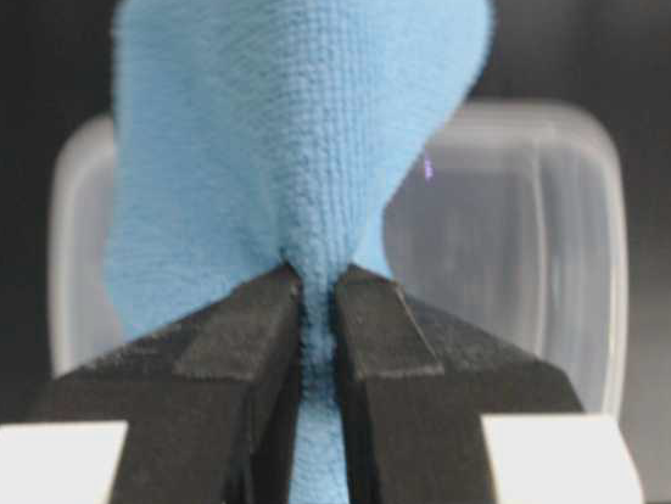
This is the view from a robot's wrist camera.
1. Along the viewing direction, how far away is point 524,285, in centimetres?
33.1 cm
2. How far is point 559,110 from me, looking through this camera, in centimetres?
32.0 cm
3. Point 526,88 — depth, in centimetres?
32.1 cm
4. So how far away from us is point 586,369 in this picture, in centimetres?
33.6 cm
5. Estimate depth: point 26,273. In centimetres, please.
32.2 cm
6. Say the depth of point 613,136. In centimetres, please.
32.1 cm
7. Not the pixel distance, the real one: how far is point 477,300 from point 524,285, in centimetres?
2.1 cm
